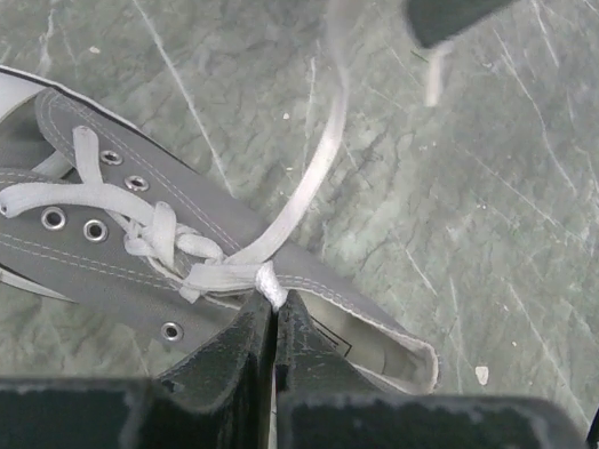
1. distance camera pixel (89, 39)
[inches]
10.5 inches.
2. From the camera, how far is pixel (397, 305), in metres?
0.266 metres from the camera.
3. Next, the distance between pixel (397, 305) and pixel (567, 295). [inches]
Best guess: 4.7 inches.
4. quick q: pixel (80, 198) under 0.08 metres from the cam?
no
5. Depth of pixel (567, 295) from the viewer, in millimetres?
Roughly 302 millimetres from the viewpoint.
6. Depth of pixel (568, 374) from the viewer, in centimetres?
Maybe 28.4 centimetres.
